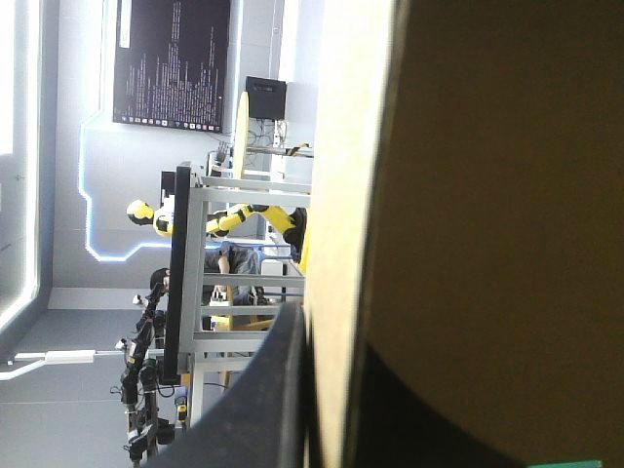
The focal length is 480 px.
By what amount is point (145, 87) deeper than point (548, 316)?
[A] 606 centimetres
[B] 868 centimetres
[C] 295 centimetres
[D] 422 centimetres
[D]

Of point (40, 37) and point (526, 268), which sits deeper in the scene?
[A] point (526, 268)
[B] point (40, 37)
[B]

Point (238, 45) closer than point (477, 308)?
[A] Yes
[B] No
[B]

